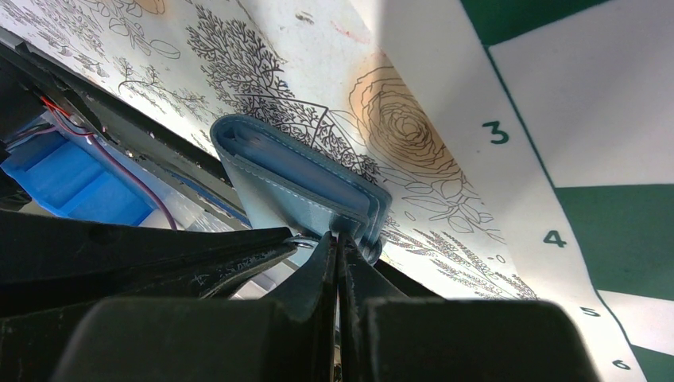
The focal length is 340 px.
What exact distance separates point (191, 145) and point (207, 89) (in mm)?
111

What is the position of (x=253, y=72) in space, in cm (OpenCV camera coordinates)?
(-2.9, -4.1, 11.6)

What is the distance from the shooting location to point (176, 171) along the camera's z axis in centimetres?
31.1

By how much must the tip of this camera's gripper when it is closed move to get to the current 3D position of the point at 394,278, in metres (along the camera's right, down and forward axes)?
(0.034, 0.033, 0.060)

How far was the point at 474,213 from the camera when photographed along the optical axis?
0.349 feet

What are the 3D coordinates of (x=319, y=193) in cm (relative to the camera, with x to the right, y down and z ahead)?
(-0.8, -0.1, 13.2)

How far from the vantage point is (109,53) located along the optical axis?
18.1cm

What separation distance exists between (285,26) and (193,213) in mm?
400

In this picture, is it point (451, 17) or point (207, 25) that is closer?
point (451, 17)

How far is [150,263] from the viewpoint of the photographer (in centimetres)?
11.7

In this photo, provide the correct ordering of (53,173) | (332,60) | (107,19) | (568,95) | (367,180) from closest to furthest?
1. (568,95)
2. (332,60)
3. (367,180)
4. (107,19)
5. (53,173)

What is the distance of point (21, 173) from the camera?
0.639 m

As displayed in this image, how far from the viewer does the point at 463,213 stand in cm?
11.0

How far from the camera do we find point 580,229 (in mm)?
83

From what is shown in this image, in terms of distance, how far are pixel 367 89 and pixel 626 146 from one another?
0.185 feet

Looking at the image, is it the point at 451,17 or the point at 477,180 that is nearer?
the point at 451,17

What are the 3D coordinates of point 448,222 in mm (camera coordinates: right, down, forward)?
(37, 9, 119)

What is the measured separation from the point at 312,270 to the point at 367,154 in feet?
0.139

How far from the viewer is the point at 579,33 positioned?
53mm

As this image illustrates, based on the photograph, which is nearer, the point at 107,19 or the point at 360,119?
the point at 360,119

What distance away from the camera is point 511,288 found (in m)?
0.129

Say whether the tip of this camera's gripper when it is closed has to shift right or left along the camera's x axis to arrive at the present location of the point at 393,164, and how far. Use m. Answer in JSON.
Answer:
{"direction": "right", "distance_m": 0.018}

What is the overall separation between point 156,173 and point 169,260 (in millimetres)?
288

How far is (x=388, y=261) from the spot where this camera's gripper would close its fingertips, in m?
0.044

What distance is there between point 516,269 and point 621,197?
0.171 feet

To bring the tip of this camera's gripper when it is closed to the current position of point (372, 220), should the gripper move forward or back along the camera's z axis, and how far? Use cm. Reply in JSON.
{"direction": "back", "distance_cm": 1.8}

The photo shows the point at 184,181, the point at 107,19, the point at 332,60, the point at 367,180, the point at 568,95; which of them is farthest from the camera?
the point at 184,181
